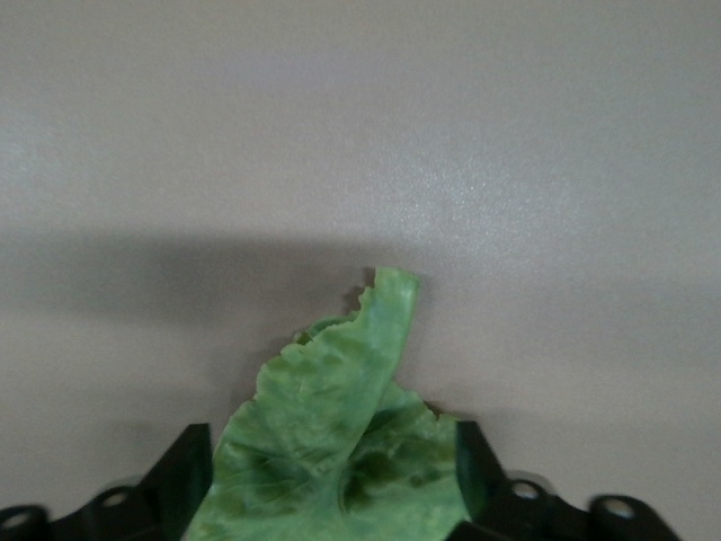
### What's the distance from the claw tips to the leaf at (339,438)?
1.3 cm

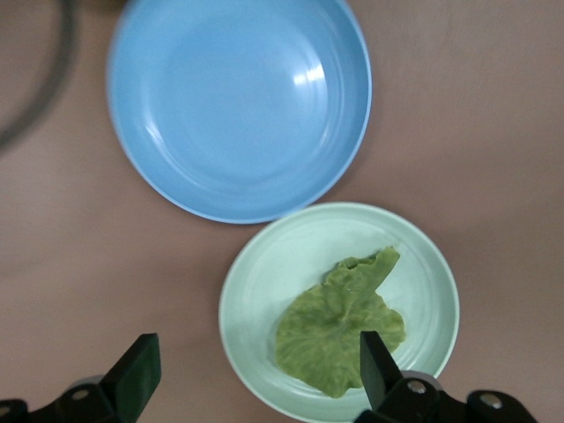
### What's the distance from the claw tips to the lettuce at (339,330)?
12.1 cm

